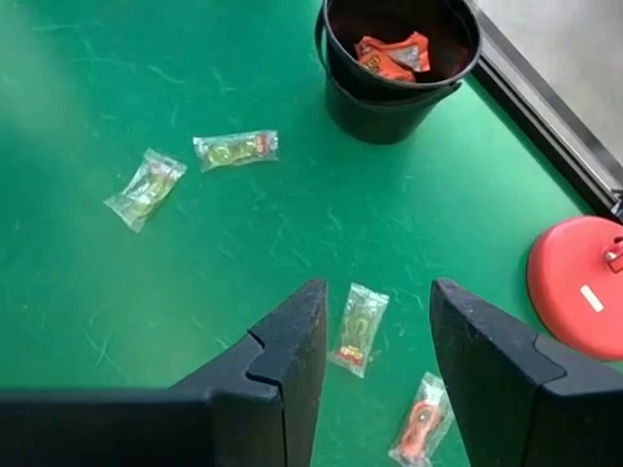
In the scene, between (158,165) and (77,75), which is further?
(77,75)

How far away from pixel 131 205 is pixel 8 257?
10.4 centimetres

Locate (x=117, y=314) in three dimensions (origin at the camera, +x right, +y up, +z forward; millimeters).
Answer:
(-160, -67, 365)

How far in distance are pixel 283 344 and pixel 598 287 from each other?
0.423 meters

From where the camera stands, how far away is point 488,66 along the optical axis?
0.492 meters

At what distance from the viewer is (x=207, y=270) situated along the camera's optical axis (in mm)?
385

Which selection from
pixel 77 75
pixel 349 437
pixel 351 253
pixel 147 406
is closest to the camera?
pixel 147 406

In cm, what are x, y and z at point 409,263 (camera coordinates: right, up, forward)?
(9.6, -3.0, 40.6)

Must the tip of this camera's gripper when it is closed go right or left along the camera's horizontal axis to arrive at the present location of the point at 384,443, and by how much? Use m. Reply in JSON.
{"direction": "right", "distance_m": 0.041}

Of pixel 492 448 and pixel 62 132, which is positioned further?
pixel 62 132

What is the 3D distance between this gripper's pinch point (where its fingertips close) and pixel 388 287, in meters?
0.294

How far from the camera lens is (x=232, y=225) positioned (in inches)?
15.87

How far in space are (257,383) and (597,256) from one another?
1.470 feet

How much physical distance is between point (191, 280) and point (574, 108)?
1.790 metres

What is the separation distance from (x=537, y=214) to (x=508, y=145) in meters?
0.089

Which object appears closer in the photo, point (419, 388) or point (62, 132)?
point (419, 388)

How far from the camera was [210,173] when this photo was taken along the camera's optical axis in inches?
16.56

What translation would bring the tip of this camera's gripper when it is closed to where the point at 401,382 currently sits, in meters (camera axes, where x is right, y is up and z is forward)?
(0.059, -0.112, 0.257)

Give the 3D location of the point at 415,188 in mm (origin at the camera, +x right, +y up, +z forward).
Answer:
(111, 47, 437)

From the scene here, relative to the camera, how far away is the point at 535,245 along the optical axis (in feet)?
1.380

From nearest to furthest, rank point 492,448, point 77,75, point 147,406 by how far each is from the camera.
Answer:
point 147,406 < point 492,448 < point 77,75

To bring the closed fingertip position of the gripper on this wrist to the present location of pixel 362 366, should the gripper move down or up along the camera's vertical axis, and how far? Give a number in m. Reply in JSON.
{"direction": "down", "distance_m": 0.097}

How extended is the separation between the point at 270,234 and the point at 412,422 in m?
0.208

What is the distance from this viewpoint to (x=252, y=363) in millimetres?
66

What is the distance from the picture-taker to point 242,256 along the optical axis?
0.393 m

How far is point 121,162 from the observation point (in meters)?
0.415

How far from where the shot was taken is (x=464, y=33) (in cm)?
39.1
